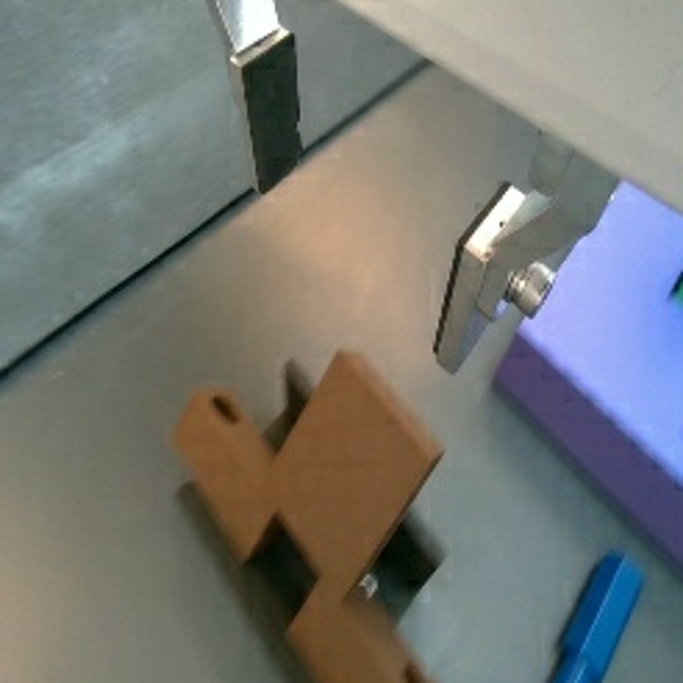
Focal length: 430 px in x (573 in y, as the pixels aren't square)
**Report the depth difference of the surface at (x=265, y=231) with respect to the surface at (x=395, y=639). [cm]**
approximately 15.1 centimetres

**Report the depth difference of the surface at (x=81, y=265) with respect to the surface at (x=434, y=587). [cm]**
approximately 5.2 centimetres

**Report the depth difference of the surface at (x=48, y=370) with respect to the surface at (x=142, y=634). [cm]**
approximately 6.2 centimetres

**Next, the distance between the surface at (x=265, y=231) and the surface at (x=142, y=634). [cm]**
approximately 23.7 centimetres

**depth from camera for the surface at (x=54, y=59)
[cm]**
approximately 29.9 centimetres

